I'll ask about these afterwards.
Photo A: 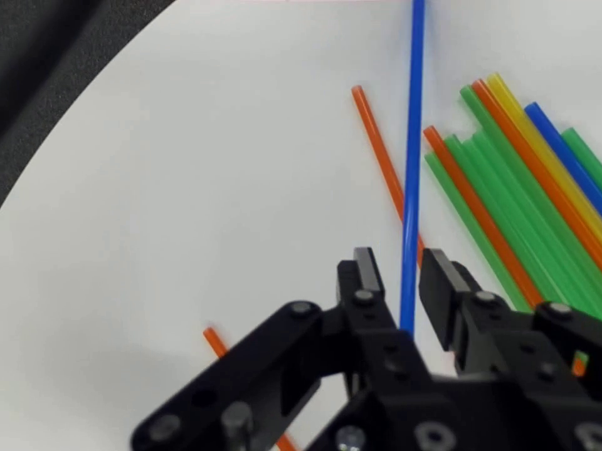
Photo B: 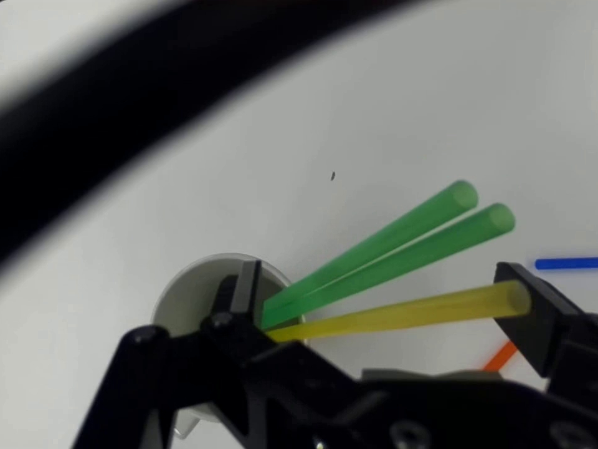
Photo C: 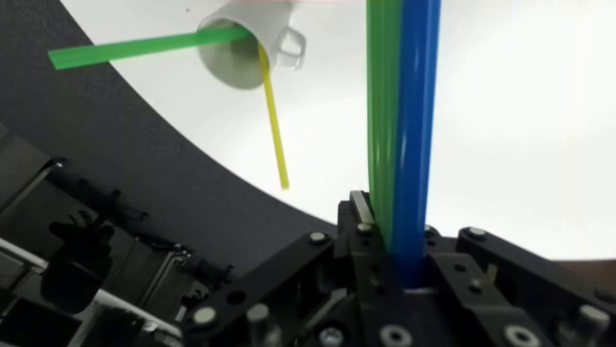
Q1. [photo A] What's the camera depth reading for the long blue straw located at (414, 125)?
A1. about 28.3 cm

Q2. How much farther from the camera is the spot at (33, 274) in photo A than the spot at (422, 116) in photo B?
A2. 6.9 cm

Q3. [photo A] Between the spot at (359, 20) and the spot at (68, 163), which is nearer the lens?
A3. the spot at (359, 20)

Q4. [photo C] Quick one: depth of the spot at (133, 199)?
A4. about 295.9 cm

